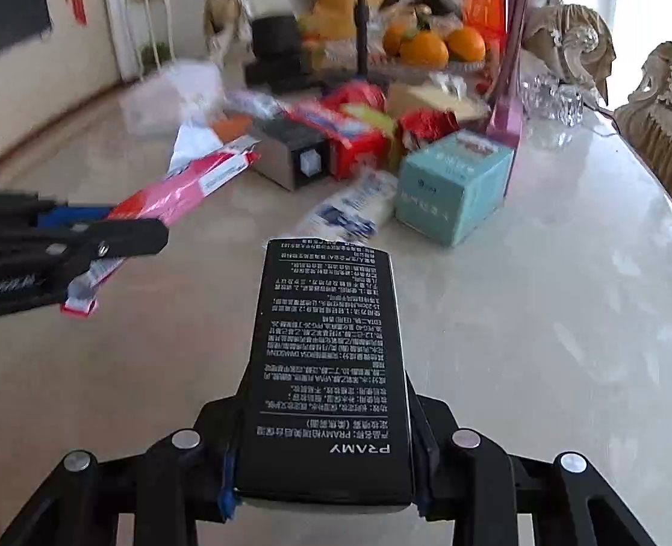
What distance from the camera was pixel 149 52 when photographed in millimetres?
2691

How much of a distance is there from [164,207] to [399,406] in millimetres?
123

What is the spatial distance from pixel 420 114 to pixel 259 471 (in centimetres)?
28.2

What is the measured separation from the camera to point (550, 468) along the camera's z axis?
69 millimetres

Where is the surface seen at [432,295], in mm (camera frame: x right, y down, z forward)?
(54, 12, 201)

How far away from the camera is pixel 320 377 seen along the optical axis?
0.291 feet

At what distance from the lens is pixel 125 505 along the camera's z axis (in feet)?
0.195

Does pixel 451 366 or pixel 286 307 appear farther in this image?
pixel 451 366

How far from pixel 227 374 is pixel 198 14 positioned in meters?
3.443

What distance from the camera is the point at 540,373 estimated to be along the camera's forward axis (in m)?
0.160

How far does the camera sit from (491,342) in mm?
175

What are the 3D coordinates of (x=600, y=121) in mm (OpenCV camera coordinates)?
(442, -252, 463)

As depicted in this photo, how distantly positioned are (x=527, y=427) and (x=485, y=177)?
15.1 centimetres

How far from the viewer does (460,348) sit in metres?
0.174

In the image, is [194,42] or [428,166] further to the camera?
[194,42]

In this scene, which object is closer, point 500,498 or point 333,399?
point 500,498

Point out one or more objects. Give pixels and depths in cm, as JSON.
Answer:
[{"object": "blue-white wrapper", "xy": [350, 211], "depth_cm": 22.8}, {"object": "rose vase", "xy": [513, 85], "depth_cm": 40.6}, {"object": "teal box", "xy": [453, 184], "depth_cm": 20.4}, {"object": "long black box", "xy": [329, 356], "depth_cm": 9.3}]

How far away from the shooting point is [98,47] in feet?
7.735
